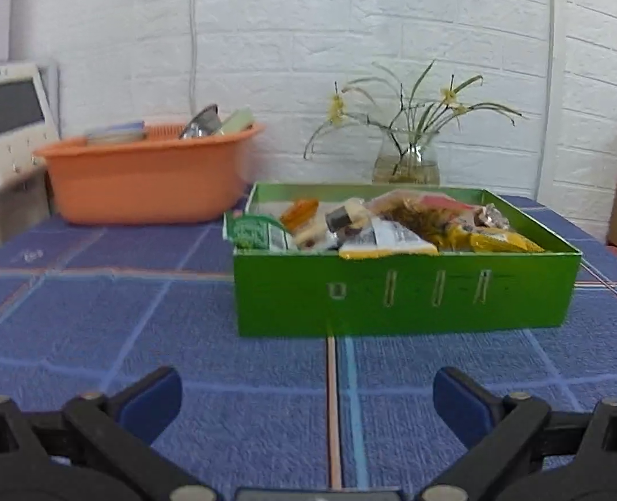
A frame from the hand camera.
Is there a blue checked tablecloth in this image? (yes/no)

yes

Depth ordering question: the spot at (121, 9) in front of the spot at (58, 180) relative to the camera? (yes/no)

no

